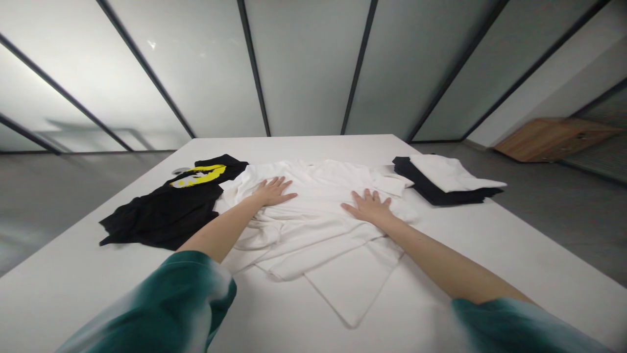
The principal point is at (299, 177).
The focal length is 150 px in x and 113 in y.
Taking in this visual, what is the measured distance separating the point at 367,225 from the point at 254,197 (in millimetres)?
307

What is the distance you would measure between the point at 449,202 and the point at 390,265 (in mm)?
329

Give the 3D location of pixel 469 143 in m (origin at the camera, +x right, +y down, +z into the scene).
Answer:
(2.880, -0.760, 2.582)

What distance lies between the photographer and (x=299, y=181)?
55.3 centimetres

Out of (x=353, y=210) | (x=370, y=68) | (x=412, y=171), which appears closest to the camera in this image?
(x=353, y=210)

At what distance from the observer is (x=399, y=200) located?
1.510ft

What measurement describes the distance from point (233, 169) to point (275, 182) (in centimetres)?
21.6

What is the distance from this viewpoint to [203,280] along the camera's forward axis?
211 mm

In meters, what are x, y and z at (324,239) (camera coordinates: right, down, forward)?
(0.058, 0.195, 0.359)

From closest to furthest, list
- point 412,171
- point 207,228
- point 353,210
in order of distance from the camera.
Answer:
point 207,228 < point 353,210 < point 412,171

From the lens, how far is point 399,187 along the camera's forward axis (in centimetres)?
50.1

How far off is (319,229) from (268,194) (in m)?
0.196

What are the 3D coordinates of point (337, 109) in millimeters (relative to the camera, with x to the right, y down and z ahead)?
(453, -1097, 1851)

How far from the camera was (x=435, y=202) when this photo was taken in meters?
0.455

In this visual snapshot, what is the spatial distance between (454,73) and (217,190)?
2659mm

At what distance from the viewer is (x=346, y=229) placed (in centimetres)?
37.6

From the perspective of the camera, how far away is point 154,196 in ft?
1.588

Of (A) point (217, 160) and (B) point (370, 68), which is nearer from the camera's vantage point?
(A) point (217, 160)

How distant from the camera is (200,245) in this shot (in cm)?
26.0

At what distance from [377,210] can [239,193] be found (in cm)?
40.5

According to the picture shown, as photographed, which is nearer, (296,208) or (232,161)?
(296,208)

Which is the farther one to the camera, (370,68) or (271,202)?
(370,68)

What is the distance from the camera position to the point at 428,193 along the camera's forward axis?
1.534 ft
